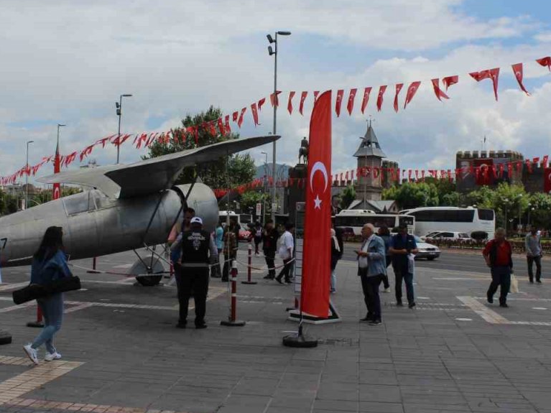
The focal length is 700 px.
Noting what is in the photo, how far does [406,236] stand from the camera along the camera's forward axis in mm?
15364

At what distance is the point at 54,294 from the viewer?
26.8ft

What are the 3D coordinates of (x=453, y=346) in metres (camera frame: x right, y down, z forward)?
(2.59, 2.05, 10.52)

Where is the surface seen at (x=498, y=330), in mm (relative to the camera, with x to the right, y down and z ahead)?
(3782, 2110, 12274)

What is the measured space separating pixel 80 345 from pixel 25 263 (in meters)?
6.34

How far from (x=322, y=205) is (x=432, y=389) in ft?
9.84

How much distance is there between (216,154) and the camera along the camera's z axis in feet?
50.8

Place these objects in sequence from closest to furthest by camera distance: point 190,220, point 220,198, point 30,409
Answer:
1. point 30,409
2. point 190,220
3. point 220,198

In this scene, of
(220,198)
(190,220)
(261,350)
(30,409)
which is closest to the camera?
(30,409)

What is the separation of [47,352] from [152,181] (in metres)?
8.48

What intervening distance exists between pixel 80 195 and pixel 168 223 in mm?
2350

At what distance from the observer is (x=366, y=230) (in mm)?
13740

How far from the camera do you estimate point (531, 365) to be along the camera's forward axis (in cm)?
919

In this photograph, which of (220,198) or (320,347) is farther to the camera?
(220,198)

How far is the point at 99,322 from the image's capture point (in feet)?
38.1

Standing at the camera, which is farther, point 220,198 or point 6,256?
point 220,198

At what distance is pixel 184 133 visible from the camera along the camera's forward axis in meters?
41.5

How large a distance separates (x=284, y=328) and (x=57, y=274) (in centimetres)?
458

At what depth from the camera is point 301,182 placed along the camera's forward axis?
126 feet

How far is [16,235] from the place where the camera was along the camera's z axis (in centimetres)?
1479

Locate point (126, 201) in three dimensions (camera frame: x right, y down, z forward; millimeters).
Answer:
(-3621, -119, 16698)

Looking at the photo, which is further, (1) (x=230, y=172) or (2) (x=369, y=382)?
(1) (x=230, y=172)

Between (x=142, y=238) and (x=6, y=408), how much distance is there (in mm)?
10828
